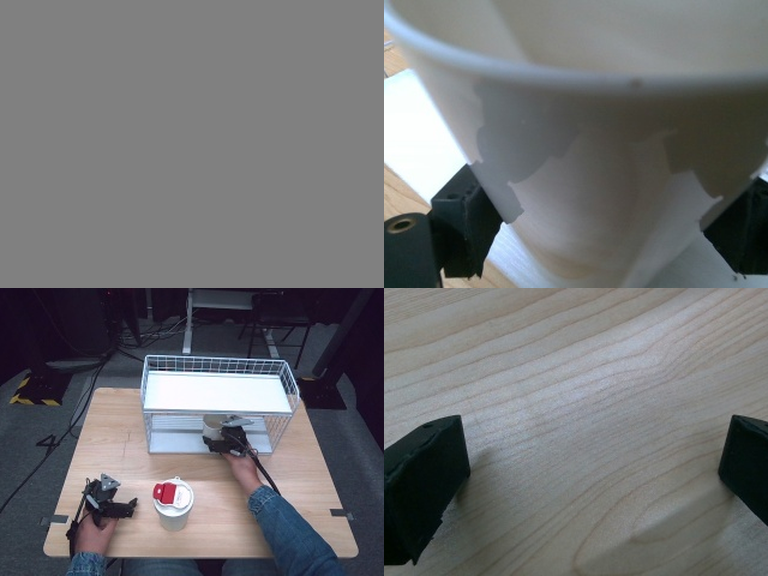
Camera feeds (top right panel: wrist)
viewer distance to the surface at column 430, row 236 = 5.7 cm.
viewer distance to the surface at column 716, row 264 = 12.4 cm.
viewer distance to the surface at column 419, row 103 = 18.5 cm.
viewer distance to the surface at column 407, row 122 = 17.2 cm.
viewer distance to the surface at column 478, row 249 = 6.9 cm.
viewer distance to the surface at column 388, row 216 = 14.5 cm.
